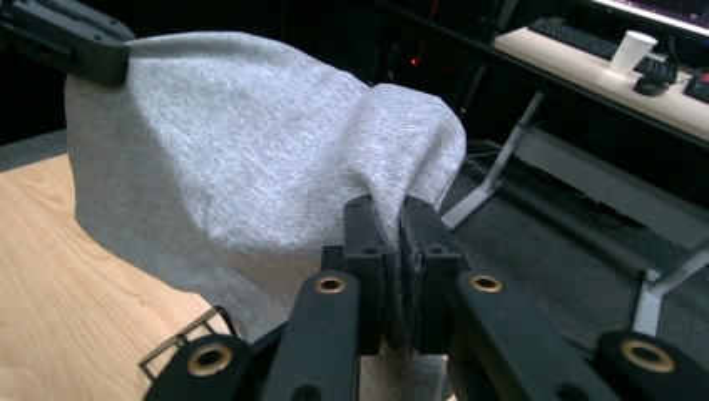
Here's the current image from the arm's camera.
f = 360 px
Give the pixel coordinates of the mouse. <647, 82>
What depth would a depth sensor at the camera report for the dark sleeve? dark sleeve not visible
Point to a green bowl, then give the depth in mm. not in frame
